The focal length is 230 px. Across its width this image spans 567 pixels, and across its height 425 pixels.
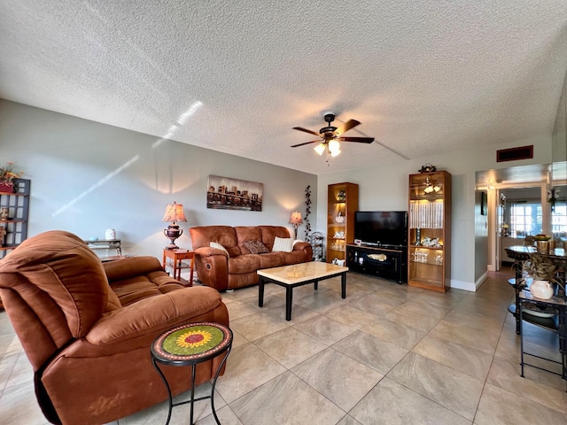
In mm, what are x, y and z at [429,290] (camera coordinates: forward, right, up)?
(3943, 2471, -1329)

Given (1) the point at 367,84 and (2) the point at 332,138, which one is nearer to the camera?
(1) the point at 367,84

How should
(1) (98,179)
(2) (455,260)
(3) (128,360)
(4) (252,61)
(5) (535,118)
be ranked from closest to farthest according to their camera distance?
(3) (128,360)
(4) (252,61)
(5) (535,118)
(1) (98,179)
(2) (455,260)

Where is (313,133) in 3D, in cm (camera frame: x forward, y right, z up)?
(277, 35, 95)

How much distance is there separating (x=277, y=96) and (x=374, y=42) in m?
1.07

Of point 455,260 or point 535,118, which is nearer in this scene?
point 535,118

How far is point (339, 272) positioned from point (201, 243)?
2.37 meters

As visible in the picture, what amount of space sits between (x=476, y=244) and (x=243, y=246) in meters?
4.20

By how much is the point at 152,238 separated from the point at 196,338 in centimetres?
322

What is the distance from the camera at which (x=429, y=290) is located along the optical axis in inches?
155

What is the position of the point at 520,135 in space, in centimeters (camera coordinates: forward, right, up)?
(340, 346, 113)

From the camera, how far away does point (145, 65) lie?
2078mm

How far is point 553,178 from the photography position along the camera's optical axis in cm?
292

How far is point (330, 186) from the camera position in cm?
580

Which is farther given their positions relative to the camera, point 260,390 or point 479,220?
point 479,220

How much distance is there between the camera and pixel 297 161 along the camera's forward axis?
529 centimetres

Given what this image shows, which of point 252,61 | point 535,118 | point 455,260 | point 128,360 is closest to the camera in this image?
point 128,360

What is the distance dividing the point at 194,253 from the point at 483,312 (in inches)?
162

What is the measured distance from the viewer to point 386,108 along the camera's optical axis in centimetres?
271

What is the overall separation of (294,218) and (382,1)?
4.59m

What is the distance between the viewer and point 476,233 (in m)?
4.08

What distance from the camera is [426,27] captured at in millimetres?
1604

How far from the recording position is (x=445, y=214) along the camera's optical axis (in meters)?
4.04
